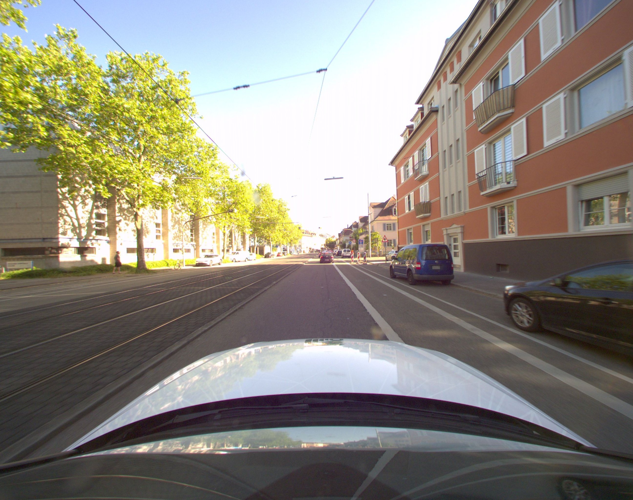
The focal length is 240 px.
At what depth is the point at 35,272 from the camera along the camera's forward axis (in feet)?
57.0

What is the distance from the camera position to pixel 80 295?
9.37 meters

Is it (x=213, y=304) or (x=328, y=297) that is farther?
(x=328, y=297)

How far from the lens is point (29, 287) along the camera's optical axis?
13044mm

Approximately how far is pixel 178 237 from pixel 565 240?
37892 mm

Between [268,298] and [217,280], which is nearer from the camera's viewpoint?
[268,298]

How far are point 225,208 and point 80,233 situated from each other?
18709mm

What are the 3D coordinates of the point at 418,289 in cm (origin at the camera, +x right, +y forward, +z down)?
(381, 919, 156)

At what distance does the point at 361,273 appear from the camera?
15865 millimetres

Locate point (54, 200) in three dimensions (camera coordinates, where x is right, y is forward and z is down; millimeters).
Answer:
(-20679, 18352, -3720)

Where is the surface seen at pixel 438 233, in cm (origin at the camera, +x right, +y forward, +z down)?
(837, 1683, -106)

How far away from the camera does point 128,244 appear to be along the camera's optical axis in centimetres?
2473

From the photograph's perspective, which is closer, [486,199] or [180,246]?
[486,199]

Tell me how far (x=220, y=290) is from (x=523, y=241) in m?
12.2

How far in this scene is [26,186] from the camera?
724 inches

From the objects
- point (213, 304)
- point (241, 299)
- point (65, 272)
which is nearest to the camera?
point (213, 304)

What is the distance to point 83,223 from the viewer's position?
20.1 meters

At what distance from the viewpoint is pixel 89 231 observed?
20.6 metres

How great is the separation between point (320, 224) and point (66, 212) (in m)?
32.5

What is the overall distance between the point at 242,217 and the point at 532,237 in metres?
38.5

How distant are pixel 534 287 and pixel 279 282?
9444mm

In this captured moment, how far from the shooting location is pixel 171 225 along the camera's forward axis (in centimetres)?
3181

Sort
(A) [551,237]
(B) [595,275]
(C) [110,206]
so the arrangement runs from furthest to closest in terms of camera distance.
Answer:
(C) [110,206] → (A) [551,237] → (B) [595,275]
